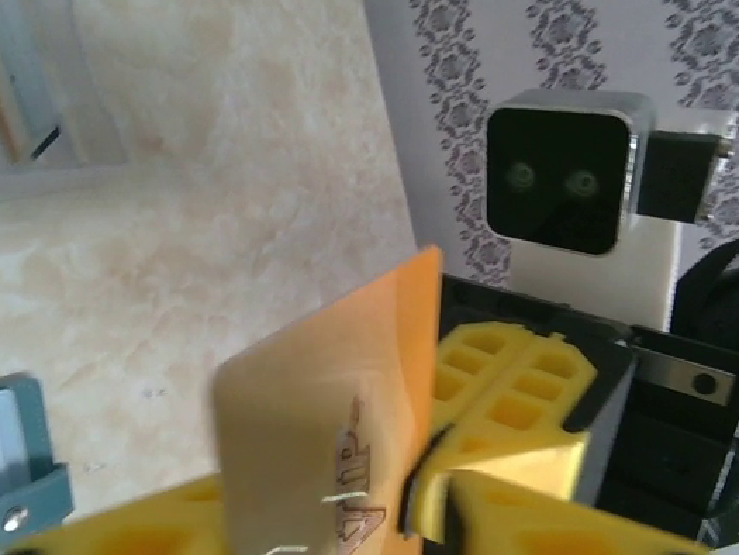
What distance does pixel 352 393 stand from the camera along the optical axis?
0.081m

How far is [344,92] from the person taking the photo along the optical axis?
1.911 ft

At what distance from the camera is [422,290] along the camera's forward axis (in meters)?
0.091

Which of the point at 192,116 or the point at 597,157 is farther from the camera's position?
the point at 192,116

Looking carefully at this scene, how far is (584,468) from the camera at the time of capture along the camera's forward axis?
0.401ft

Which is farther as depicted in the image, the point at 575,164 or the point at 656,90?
the point at 656,90

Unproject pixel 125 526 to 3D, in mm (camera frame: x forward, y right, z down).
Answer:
(69, -31, 32)

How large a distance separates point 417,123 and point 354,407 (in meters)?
0.685

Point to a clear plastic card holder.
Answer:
[7, 119]

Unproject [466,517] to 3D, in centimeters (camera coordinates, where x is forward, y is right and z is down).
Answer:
(7.8, 1.4, 3.4)

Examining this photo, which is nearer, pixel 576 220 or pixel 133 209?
pixel 576 220

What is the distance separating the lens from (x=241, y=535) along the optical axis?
6.6 centimetres

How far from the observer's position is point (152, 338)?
318 mm

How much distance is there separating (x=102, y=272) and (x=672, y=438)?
0.895 ft

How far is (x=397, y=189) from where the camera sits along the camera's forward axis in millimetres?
668

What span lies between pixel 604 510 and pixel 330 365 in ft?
0.434

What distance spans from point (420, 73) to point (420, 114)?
50 mm

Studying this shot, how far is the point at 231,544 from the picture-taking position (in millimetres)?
66
